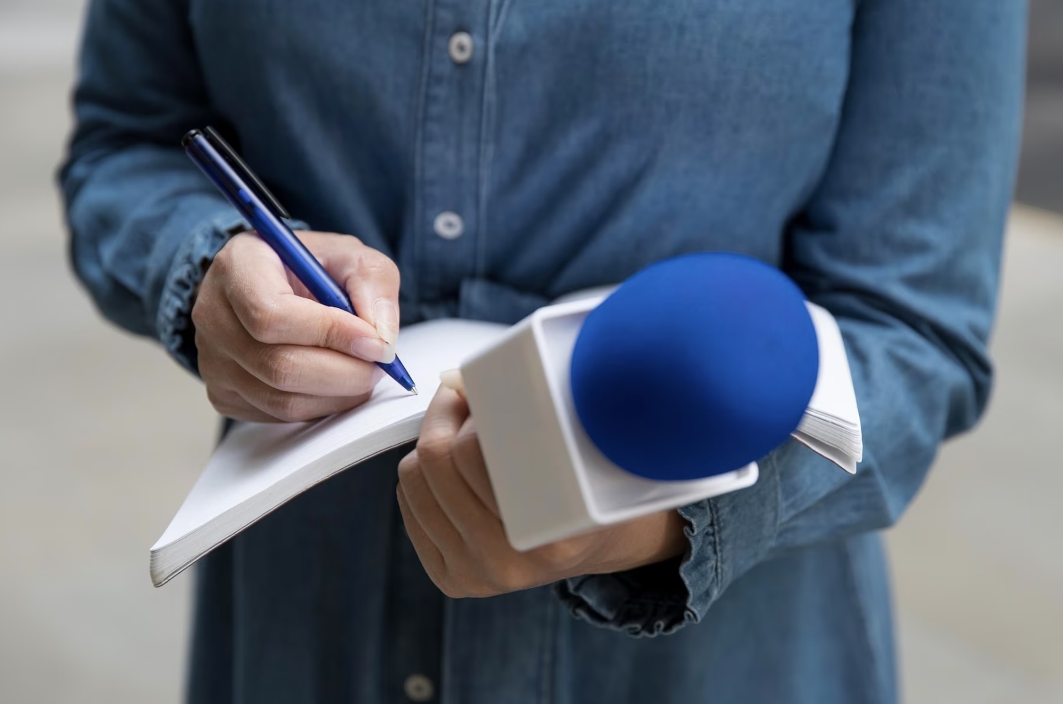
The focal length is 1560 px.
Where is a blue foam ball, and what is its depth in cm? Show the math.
Location: (694, 367)
Edges: (581, 422), (807, 309)
Span in pixels = √((807 − 581)² + (422 − 309)²) = 253 px
Actual span ≈ 7.7 cm
Depth = focal length × actual span ÷ span in pixels = 1560 × 7.7 ÷ 253 = 47.5 cm
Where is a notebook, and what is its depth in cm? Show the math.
Location: (395, 421)
Edges: (199, 480), (847, 363)
Span in pixels = √((847 − 199)² + (480 − 363)²) = 658 px
Actual span ≈ 24.7 cm
Depth = focal length × actual span ÷ span in pixels = 1560 × 24.7 ÷ 658 = 58.6 cm
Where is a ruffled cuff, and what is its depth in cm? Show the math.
Location: (689, 575)
Edges: (589, 622), (778, 503)
Span in pixels = √((778 − 589)² + (622 − 503)²) = 223 px
Actual span ≈ 9.1 cm
Depth = focal length × actual span ÷ span in pixels = 1560 × 9.1 ÷ 223 = 63.7 cm
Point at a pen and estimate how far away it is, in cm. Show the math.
Location: (272, 225)
Edges: (191, 131), (414, 392)
Span in pixels = √((414 − 191)² + (392 − 131)²) = 343 px
Actual span ≈ 13.6 cm
Depth = focal length × actual span ÷ span in pixels = 1560 × 13.6 ÷ 343 = 61.9 cm
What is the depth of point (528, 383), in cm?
50.3
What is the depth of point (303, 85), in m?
0.723
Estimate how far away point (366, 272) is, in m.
0.623
